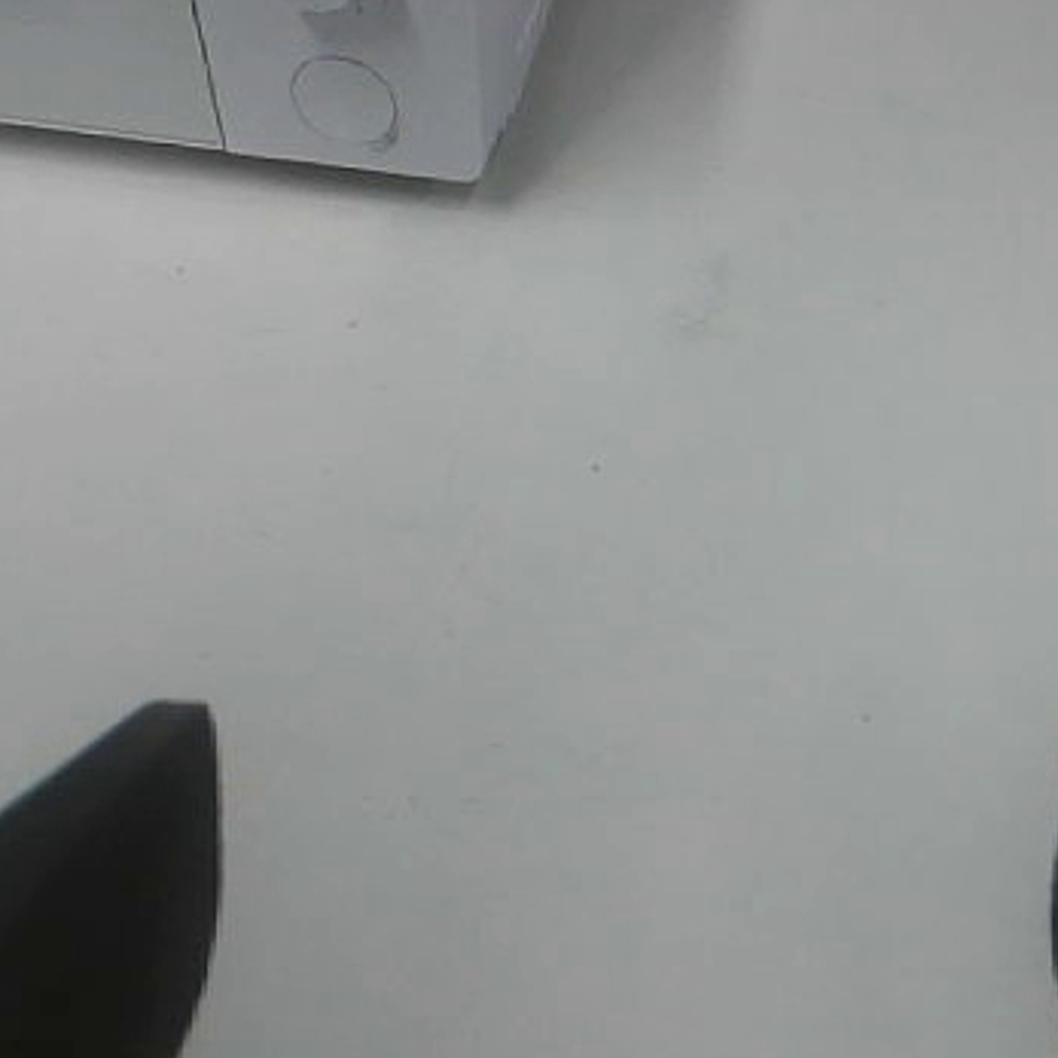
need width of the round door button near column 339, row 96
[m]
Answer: about 0.034 m
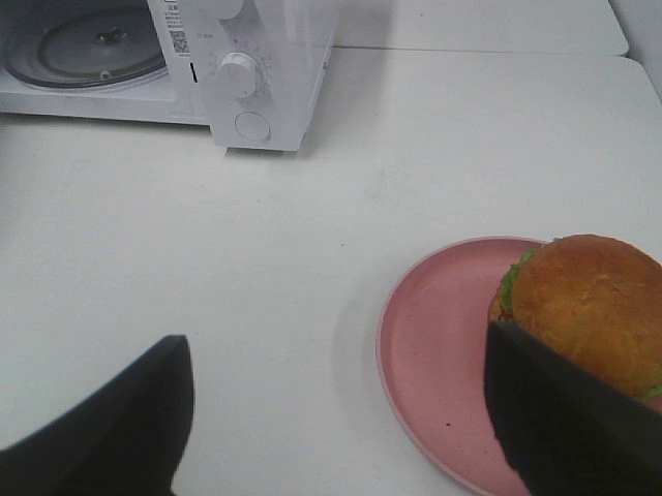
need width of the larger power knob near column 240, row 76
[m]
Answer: about 0.040 m
